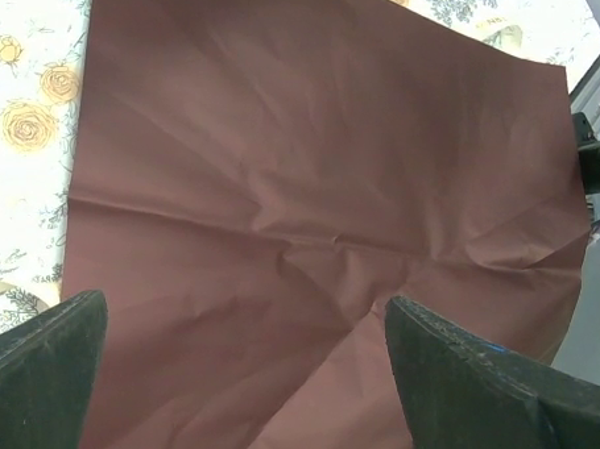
- What's the as-the-crow-flies distance from point (57, 195) to point (588, 159)?
a: 1.556 meters b: 0.587 meters c: 0.955 meters d: 2.534 meters
- b
- I need the actual distance from point (296, 191) to point (475, 127), not the on-screen one.
a: 0.494 meters b: 0.256 meters c: 0.132 meters
- b
- Estimate how far from the lens point (230, 26) is.
a: 0.440 meters b: 2.021 meters c: 0.205 meters d: 0.943 meters
- a
- distance camera point (57, 195)
a: 0.209 meters b: 0.348 meters
- b
